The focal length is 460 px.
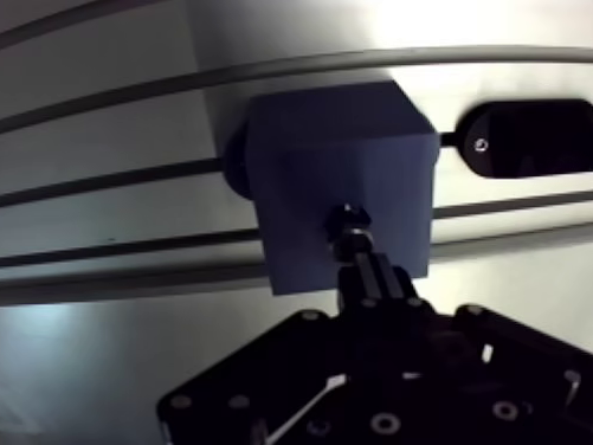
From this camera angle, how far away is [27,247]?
278 millimetres

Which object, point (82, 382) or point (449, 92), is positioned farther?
point (82, 382)

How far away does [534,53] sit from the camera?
0.722ft

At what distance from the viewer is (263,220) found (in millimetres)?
187

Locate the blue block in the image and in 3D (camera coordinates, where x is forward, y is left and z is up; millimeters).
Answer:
(317,154), at (172, -8, 26)

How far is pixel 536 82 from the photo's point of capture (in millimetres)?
224

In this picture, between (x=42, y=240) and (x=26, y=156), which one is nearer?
(x=26, y=156)

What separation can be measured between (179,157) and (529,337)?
0.651 feet

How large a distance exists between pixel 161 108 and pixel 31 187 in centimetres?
10.5

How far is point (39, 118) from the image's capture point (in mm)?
231

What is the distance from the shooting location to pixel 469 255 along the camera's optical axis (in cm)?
28.3

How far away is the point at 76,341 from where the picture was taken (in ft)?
1.032

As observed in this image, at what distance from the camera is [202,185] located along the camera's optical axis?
0.256 meters

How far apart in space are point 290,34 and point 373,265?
12.1cm

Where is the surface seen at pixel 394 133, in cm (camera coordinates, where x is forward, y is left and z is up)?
(17.3, -3.8, 3.5)

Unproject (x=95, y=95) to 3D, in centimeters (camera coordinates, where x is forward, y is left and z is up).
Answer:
(22.8, 11.2, 7.1)

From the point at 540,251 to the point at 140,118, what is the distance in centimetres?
26.8

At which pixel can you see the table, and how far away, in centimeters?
[86,129], 23.3 centimeters

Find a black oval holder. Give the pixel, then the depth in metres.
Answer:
(532, 140), 0.216 metres

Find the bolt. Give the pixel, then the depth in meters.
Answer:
(349, 225), 0.179 meters
